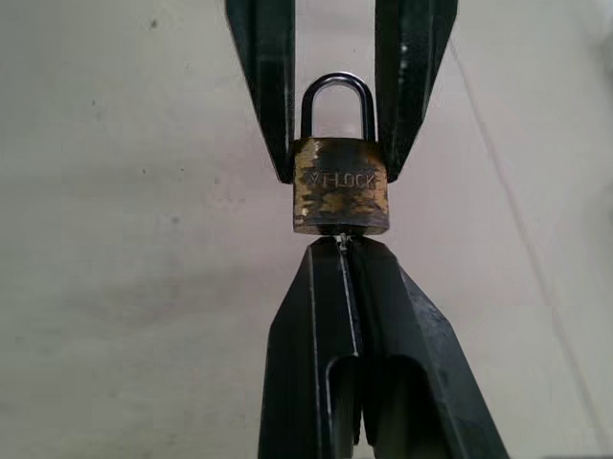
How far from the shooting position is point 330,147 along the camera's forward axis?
93 mm

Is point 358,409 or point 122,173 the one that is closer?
point 358,409

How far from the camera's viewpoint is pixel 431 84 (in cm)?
8.8

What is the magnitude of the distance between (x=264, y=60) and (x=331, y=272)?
48mm

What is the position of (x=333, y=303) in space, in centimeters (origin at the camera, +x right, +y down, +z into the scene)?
(0.6, 1.3, 6.7)

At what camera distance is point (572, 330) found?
0.682 feet

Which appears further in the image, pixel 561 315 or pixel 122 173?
pixel 561 315

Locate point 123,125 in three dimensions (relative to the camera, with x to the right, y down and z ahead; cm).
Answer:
(-6.8, -3.9, 14.2)

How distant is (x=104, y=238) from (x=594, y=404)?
0.247 metres

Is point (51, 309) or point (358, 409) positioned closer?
point (358, 409)

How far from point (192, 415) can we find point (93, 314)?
0.044m

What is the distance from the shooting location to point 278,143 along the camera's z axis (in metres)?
0.095

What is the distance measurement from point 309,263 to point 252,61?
0.046 metres

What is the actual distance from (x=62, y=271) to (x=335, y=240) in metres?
0.087

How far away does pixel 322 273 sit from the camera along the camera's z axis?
3.04 inches

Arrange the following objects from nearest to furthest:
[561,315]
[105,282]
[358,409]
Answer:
[358,409], [105,282], [561,315]

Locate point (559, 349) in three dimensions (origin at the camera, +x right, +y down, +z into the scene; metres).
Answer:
(0.137, 0.064, 0.199)

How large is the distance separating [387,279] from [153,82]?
130 mm

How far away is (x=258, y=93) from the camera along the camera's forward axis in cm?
8.6

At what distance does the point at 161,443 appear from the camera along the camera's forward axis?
0.111 meters

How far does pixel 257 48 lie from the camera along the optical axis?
81mm

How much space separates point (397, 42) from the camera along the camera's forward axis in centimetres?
8.2

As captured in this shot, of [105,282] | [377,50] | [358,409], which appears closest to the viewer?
[358,409]
